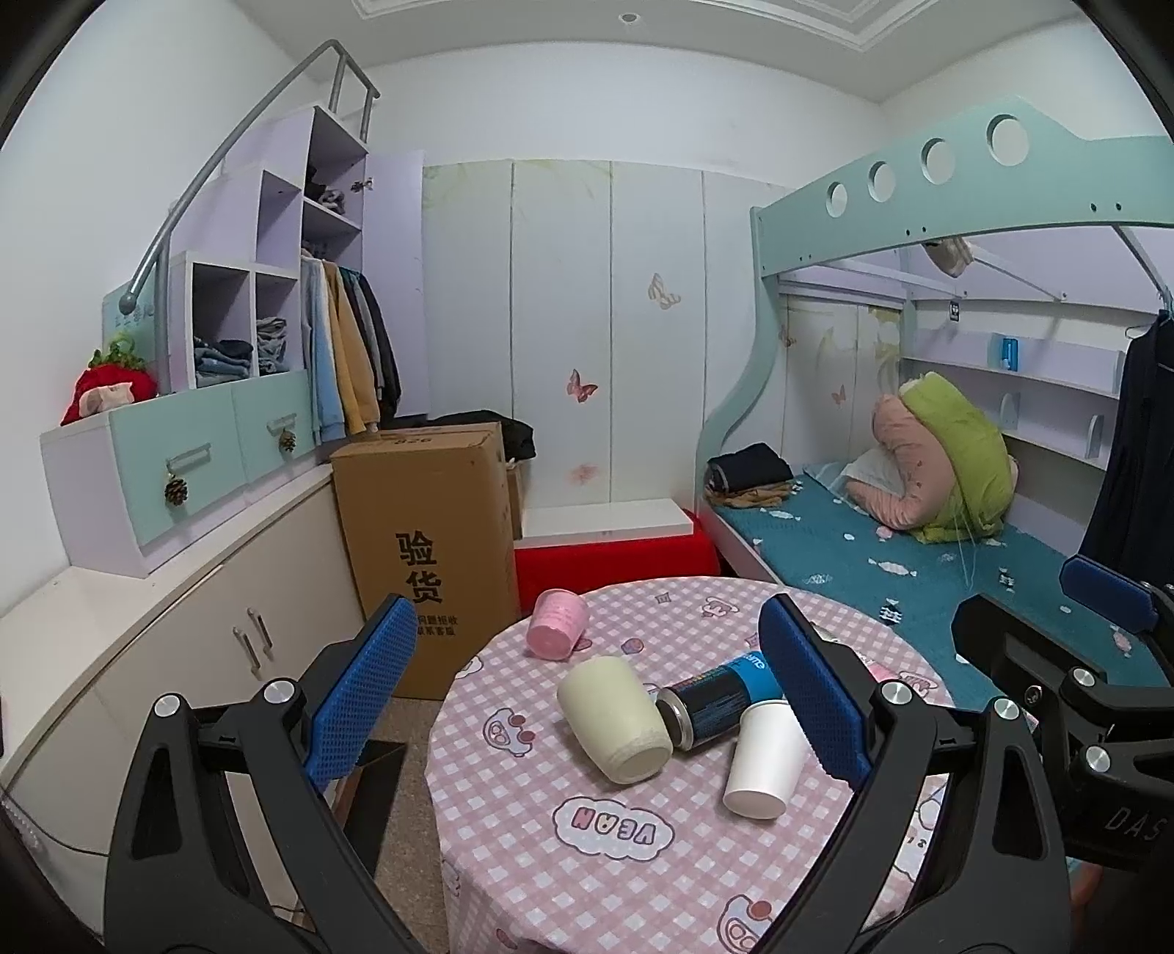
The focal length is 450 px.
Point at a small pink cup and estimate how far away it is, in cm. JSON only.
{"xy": [560, 617], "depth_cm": 48.5}
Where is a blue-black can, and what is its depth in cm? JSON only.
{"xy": [703, 707], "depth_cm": 33.1}
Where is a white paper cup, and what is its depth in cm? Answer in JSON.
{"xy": [772, 750], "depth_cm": 27.2}
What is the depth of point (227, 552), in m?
0.610
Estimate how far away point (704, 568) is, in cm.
156.7
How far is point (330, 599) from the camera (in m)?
0.986
